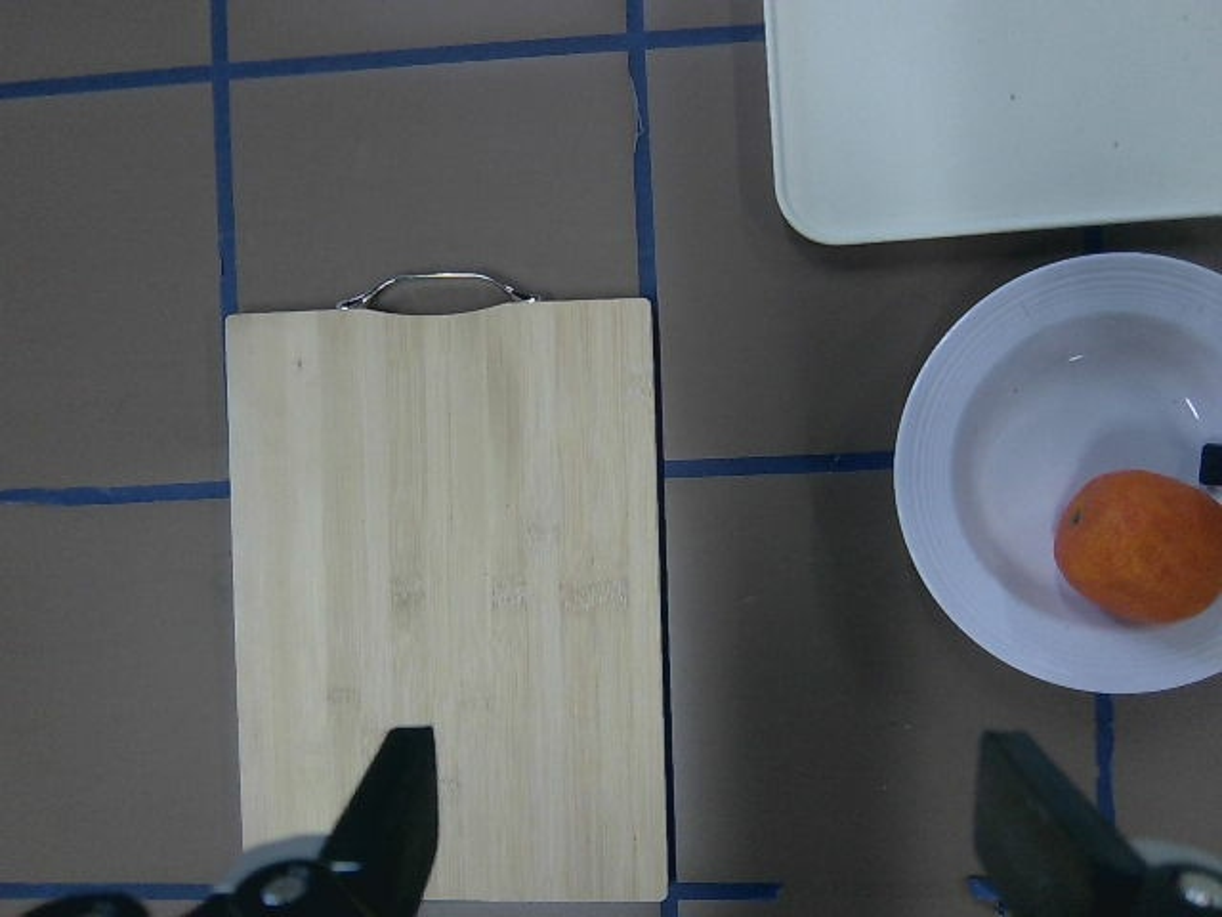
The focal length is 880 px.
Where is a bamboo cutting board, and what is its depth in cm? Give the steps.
Location: (443, 476)
Opposite edges: (236, 610), (660, 598)
Size in pixels = √((660 - 236)² + (610 - 598)²) = 424 px
Physical size ≈ 24.7 cm
Distance from the camera = focal length × physical size / size in pixels = 880 × 24.7 / 424 = 51.3 cm
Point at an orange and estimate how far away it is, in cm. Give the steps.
Location: (1138, 533)
Opposite edges: (1137, 470), (1137, 621)
Size in pixels = 621 - 470 = 151 px
Physical size ≈ 7.7 cm
Distance from the camera = focal length × physical size / size in pixels = 880 × 7.7 / 151 = 44.9 cm
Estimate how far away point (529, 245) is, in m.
0.501
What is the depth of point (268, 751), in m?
0.515
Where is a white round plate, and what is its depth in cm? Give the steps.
Location: (1079, 373)
Opposite edges: (1057, 262), (1057, 684)
Size in pixels = 684 - 262 = 422 px
Physical size ≈ 22.0 cm
Distance from the camera = focal length × physical size / size in pixels = 880 × 22.0 / 422 = 45.9 cm
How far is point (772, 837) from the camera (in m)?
0.498
